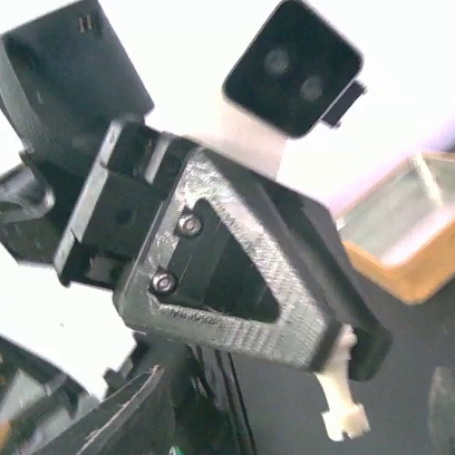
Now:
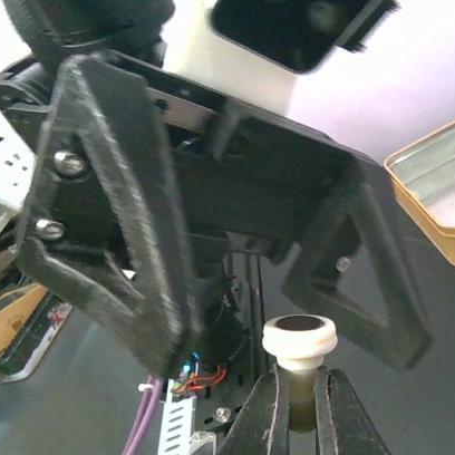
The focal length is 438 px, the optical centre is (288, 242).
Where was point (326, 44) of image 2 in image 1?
moved
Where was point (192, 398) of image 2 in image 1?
out of view
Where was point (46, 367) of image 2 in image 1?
out of view
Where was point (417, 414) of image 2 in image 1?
[406, 447]
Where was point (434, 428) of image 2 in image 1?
out of view
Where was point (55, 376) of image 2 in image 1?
out of view
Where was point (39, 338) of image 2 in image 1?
out of view
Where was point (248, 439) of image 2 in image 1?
on the gripper
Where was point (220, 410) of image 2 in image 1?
out of view
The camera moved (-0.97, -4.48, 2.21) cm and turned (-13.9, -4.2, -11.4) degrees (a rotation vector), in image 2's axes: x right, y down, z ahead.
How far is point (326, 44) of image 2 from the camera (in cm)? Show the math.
Same point in image 1: it moved, so can't triangulate
Estimated depth ≈ 14.3 cm
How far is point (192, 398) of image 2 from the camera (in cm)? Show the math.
Same point in image 1: out of view, so can't triangulate
Estimated depth ≈ 48.8 cm
